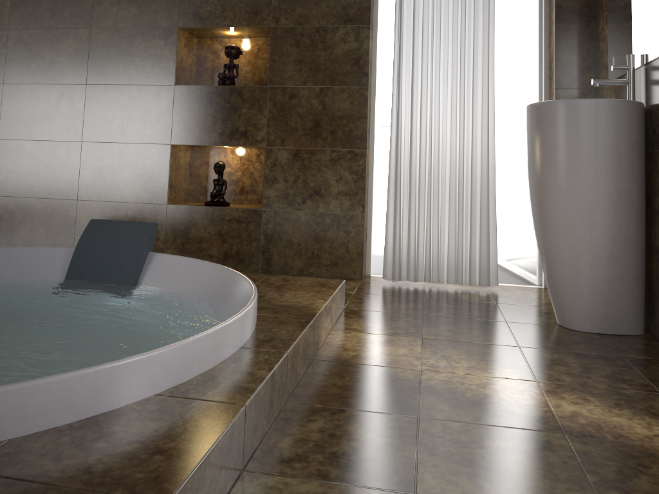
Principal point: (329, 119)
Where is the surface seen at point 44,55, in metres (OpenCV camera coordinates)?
(-1.82, -0.40, 3.54)

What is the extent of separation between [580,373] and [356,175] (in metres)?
1.61

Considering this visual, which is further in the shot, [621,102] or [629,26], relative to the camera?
[629,26]

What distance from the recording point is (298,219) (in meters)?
3.15

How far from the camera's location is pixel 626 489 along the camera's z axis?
3.51ft

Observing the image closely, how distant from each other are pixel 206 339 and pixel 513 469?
0.70 meters

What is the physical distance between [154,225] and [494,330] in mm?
1492

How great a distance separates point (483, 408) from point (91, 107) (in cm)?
287

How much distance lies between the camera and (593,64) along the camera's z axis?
2.95 meters

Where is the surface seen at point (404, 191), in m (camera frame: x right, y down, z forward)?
(0.41, 0.39, 3.01)

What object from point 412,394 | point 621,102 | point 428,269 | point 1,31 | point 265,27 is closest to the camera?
point 412,394

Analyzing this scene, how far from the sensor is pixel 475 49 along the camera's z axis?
3.02 m

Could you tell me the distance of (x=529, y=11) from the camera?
3421 millimetres

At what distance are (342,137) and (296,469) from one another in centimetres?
213

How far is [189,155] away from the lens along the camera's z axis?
3584mm

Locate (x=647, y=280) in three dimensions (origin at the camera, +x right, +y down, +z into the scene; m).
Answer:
(1.25, 0.63, 2.19)

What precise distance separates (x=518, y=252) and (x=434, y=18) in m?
1.55

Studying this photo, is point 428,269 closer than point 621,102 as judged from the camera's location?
No

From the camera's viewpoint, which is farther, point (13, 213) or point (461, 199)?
point (13, 213)

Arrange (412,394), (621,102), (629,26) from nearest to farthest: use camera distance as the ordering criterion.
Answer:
(412,394)
(621,102)
(629,26)

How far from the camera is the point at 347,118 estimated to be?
3.15m

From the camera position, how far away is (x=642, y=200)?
2.13m

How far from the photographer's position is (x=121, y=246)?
2.41 m
